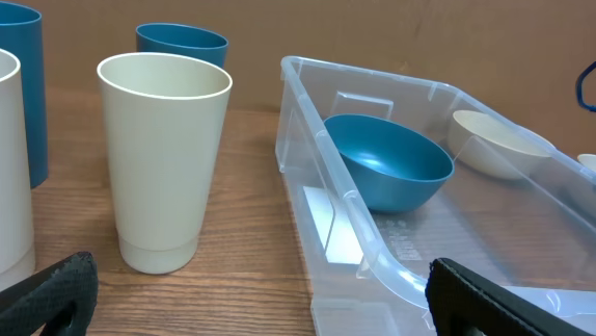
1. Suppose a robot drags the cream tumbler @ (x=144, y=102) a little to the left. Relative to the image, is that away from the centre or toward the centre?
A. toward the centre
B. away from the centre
B. away from the centre
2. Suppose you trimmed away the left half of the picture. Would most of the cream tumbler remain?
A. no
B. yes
A. no
